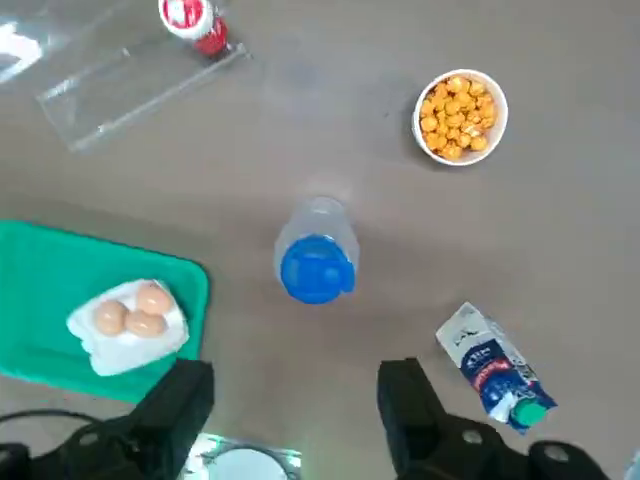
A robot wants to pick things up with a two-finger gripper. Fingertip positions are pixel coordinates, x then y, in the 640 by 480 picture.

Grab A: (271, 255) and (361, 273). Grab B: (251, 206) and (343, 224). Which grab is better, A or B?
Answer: A

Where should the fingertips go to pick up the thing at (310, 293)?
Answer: [[270, 253], [363, 265]]

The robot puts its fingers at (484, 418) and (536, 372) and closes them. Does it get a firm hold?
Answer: Yes

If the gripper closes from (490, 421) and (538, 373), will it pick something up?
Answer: Yes

